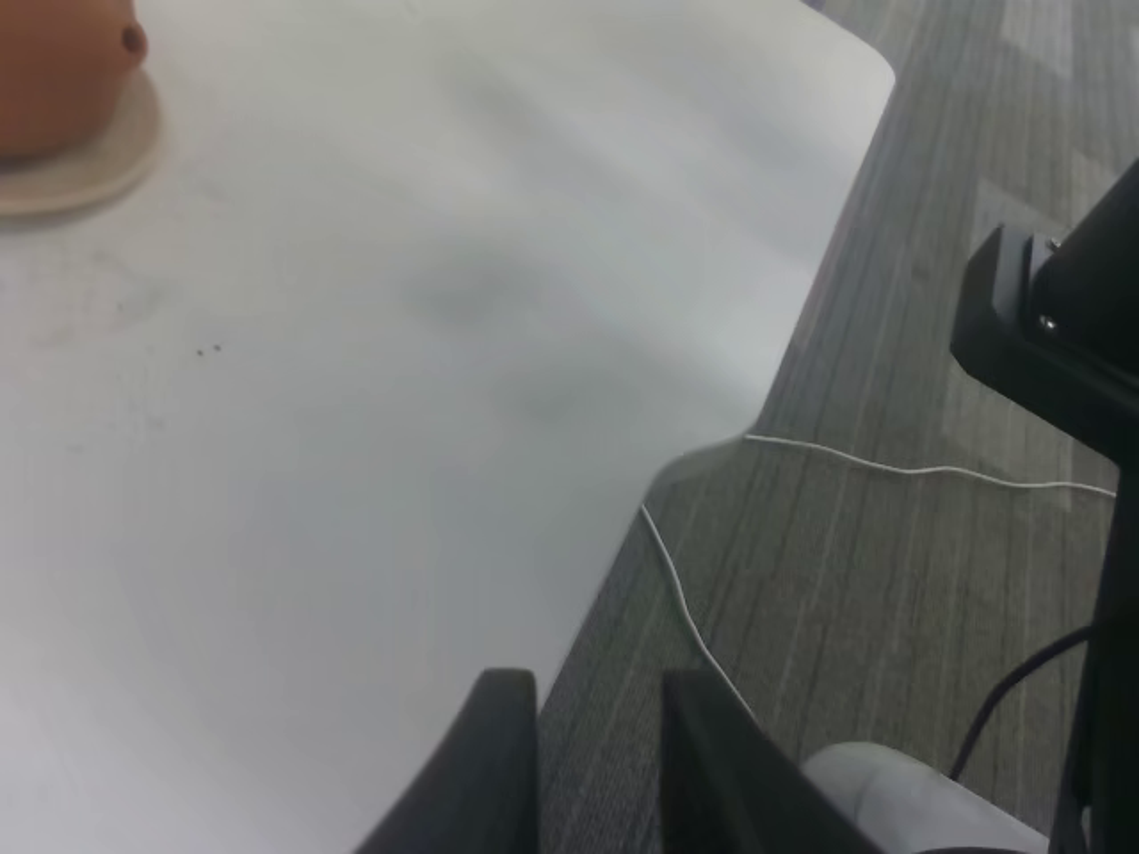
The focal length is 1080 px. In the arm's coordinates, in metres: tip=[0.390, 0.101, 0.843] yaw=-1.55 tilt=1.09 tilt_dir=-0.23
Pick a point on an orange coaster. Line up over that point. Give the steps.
Orange coaster: at (96, 169)
Going straight down, the gripper lands: below the picture
Offset right in the picture: about -0.090 m
Offset up in the picture: about 0.204 m
Picture right, in the arm's axes = (cos(yaw), sin(yaw)) = (cos(-1.55), sin(-1.55)) = (0.021, -1.000)
Picture up, in the arm's axes = (-sin(yaw), cos(yaw)) = (1.000, 0.021)
Move = offset right * picture right + offset up * picture up = -0.090 * (0.021, -1.000) + 0.204 * (1.000, 0.021) = (0.202, 0.094) m
Target = tip + move = (0.390, 0.101) + (0.202, 0.094) = (0.592, 0.195) m
Distance to move = sqrt(0.202^2 + 0.094^2) = 0.223 m
Lined up before moving (within 0.02 m)? 0.223 >= 0.02, so no
